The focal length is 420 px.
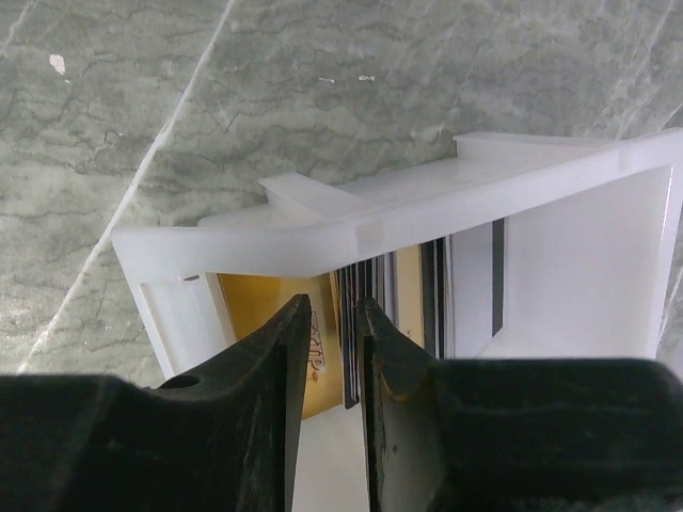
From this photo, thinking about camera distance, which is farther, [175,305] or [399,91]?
[399,91]

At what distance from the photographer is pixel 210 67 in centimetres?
14.2

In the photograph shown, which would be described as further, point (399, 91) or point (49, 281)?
point (399, 91)

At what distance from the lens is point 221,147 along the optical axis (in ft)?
0.495

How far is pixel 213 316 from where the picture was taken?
0.122 meters

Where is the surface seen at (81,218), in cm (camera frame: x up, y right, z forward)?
(1.2, -8.9, 13.8)

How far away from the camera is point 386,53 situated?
0.548 feet

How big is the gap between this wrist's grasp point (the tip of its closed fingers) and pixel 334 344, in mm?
34

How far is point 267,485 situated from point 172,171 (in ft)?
0.354

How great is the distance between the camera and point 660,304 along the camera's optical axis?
0.528ft

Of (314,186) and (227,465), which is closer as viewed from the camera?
(227,465)

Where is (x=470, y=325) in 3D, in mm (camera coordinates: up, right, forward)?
(-38, 63, 220)

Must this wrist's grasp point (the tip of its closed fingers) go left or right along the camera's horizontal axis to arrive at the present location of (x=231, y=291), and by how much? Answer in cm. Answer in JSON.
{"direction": "left", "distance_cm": 3.9}

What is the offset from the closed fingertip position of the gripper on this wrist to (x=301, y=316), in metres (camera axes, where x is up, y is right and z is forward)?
(-0.005, -0.013, -0.007)

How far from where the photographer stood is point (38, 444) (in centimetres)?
3.1

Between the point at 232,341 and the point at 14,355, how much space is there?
0.079m

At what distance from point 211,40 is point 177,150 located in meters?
0.039

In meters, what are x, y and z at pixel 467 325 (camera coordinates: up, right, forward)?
(-0.038, 0.062, 0.218)

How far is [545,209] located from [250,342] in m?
0.154

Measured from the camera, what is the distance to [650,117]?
0.819 feet

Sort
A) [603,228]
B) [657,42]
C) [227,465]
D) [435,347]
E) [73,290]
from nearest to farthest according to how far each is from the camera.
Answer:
[227,465], [73,290], [603,228], [435,347], [657,42]

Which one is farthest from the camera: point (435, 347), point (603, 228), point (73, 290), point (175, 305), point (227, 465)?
point (435, 347)

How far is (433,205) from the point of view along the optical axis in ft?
0.332

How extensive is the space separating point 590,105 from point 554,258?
9.4 cm

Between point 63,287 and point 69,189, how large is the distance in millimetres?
34

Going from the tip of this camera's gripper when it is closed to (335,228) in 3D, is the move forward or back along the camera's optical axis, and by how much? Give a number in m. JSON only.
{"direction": "back", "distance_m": 0.057}

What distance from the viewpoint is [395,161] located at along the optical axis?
18.3cm
